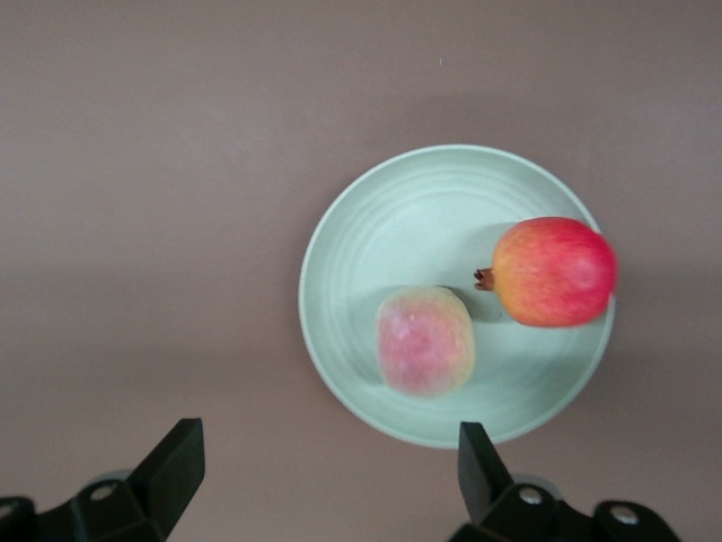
(1) distance camera the peach at (424, 340)
Solution: 11.3 inches
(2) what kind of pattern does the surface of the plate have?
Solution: faint circular rings
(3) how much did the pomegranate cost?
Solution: i can't tell the pomegranate's price from a photo.
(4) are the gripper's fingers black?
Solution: yes, the gripper's fingers are black.
